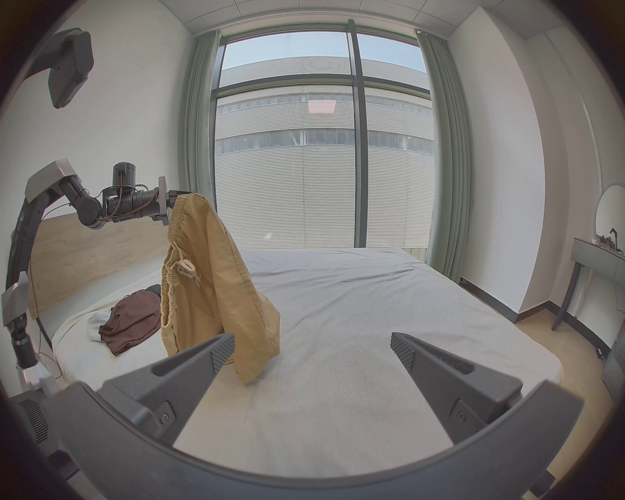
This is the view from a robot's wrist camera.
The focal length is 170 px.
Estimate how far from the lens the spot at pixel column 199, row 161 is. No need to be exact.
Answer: 1.2 m
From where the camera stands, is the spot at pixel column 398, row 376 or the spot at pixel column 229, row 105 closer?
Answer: the spot at pixel column 398, row 376
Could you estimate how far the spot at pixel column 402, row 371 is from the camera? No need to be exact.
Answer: 0.3 m
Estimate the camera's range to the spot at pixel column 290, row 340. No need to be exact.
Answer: 0.5 m
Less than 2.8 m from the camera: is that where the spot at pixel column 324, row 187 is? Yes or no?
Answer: yes
